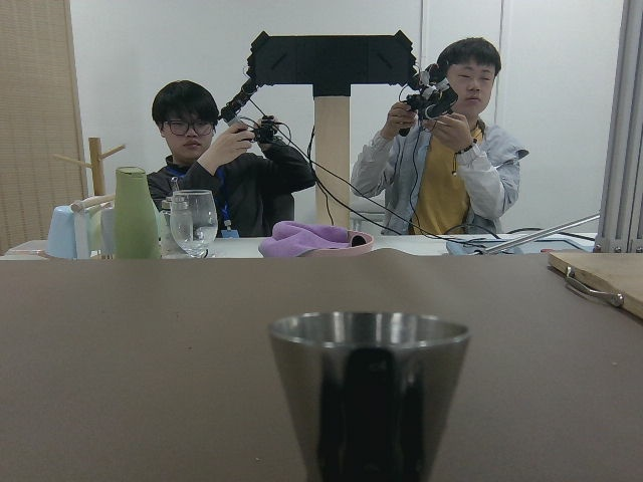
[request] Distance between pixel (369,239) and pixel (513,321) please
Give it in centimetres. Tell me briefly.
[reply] Estimated: 46 cm.
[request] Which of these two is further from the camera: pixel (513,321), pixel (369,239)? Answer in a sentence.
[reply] The more distant is pixel (369,239).
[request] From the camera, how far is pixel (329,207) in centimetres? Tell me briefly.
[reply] Roughly 128 cm.
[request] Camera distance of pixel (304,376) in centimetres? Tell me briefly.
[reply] Looks like 17 cm.
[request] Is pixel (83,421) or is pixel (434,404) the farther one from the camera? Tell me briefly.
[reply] Looks like pixel (83,421).
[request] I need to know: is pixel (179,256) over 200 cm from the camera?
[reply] No.
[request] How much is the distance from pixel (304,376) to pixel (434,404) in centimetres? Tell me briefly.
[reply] 7 cm
